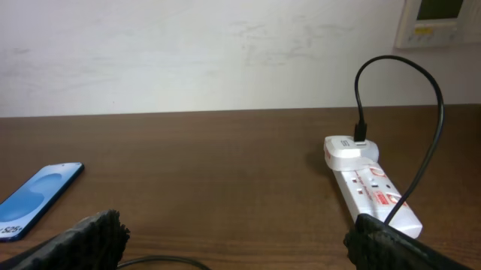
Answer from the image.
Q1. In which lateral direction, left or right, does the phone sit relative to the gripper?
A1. left

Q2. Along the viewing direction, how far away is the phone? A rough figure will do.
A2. approx. 343 mm

